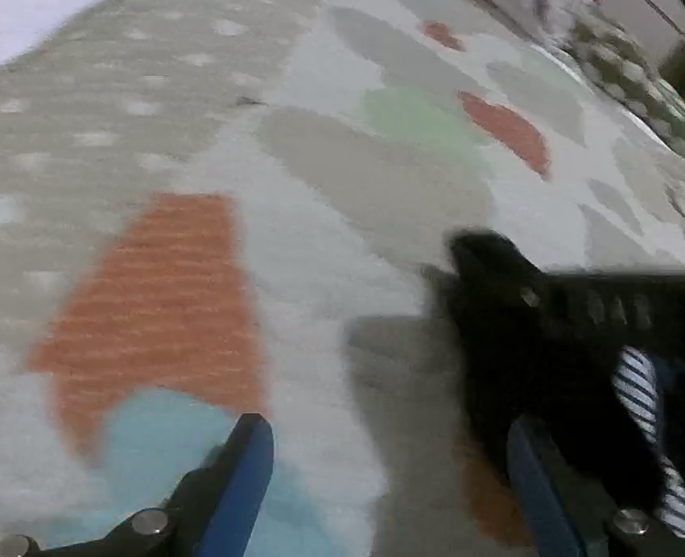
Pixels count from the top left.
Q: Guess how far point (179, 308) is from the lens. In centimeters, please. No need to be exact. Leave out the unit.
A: 14
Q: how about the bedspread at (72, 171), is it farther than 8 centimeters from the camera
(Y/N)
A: Y
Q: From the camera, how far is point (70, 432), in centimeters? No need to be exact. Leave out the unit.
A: 10
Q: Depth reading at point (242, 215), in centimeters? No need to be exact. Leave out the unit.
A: 18
